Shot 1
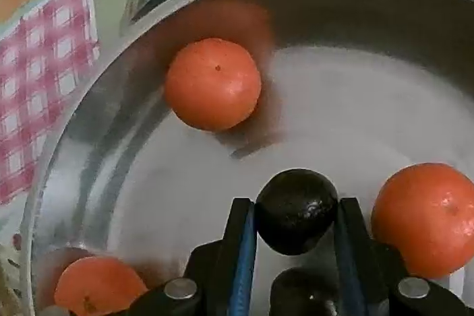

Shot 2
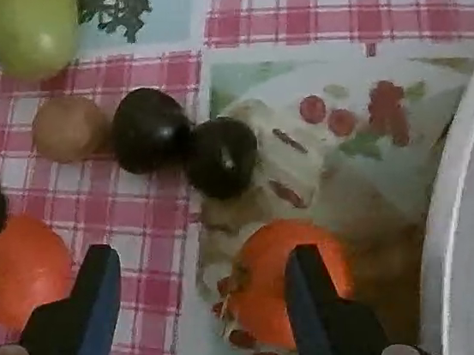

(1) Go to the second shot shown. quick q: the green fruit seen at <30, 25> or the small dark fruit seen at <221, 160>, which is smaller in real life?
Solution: The small dark fruit.
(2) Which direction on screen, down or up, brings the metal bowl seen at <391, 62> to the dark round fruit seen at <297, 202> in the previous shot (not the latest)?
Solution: Down.
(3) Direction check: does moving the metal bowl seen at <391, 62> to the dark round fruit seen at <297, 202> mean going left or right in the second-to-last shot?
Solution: Left.
